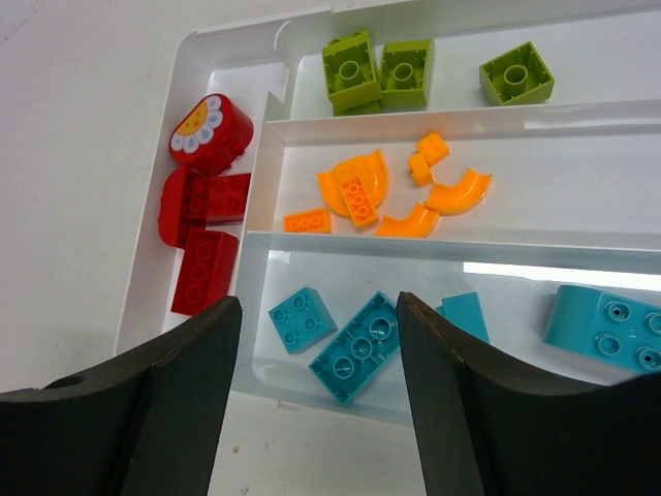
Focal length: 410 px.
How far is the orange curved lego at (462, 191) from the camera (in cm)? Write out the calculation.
Actual size ≈ 4.1 cm
Edges: (426, 207), (490, 180)
Size in the image = √((490 - 426)² + (207 - 180)²) = 69 px
Depth = focal length · actual size / size in the image = 410 · 4.1 / 69 = 24.4 cm
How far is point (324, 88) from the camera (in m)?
0.31
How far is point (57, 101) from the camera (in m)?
0.44
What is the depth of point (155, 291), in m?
0.31
